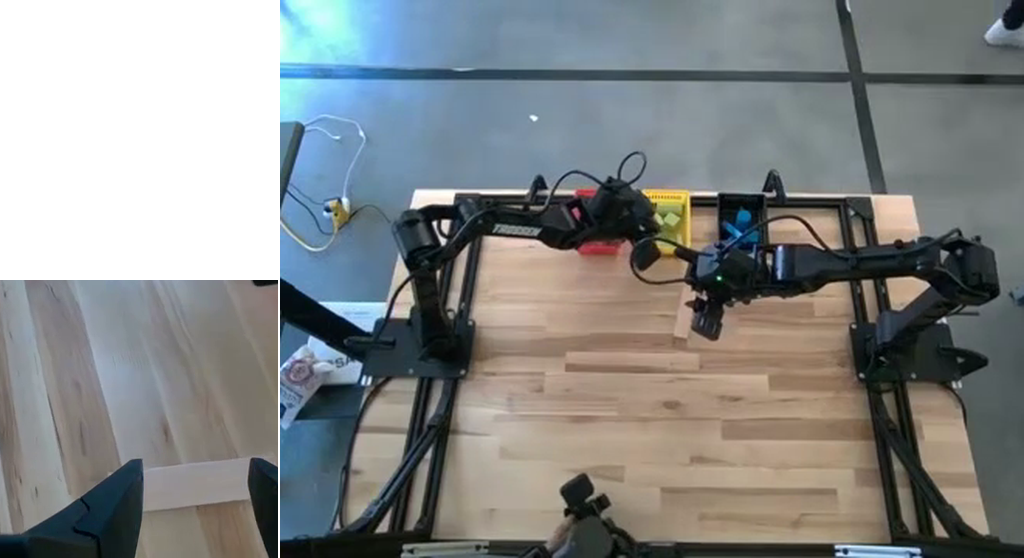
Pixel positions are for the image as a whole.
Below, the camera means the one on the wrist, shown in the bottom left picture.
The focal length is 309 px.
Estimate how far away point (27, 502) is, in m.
0.228
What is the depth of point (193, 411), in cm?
25.3
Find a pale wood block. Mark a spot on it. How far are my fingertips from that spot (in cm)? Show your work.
Where the fingertips would meet: at (199, 472), depth ≈ 10.9 cm
Pale wood block: at (195, 481), depth ≈ 23.7 cm
Ahead = object depth - fingertip depth = 23.7 - 10.9 = 12.8 cm
Right of the fingertips ≈ 1.0 cm
Down from the fingertips ≈ 2.9 cm
Distance = sqrt(ahead^2 + right^2 + down^2) = sqrt(12.8^2 + 1.0^2 + 2.9^2) = 13.2 cm
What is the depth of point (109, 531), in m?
0.066
